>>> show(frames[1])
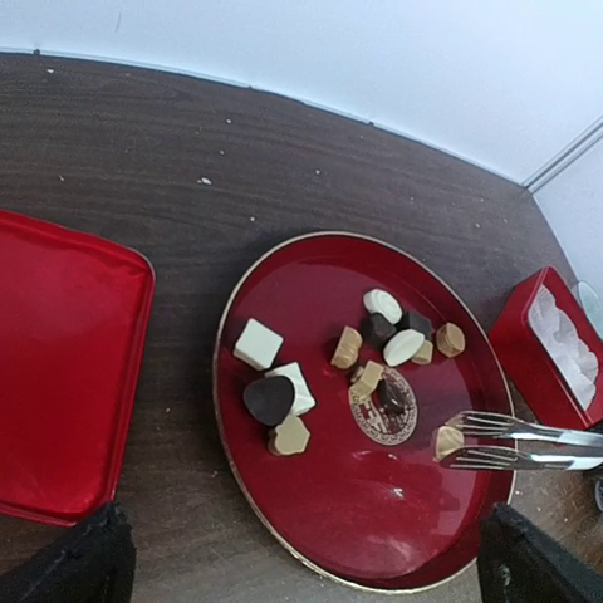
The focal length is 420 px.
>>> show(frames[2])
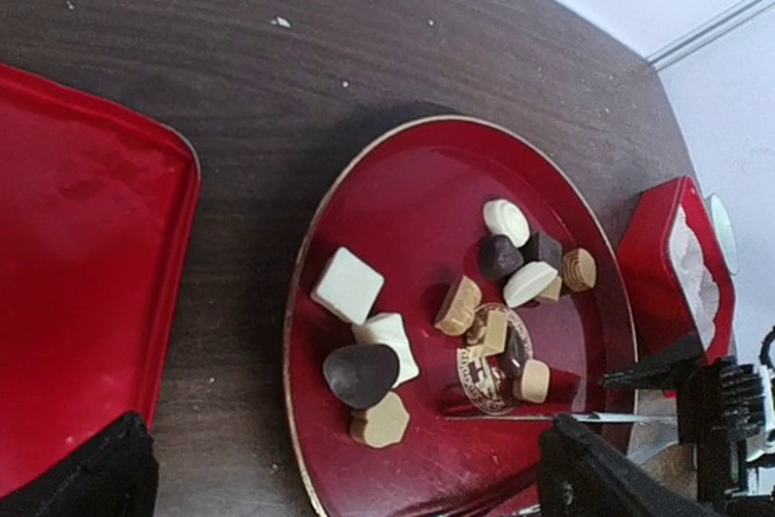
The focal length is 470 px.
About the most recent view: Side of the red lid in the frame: left.
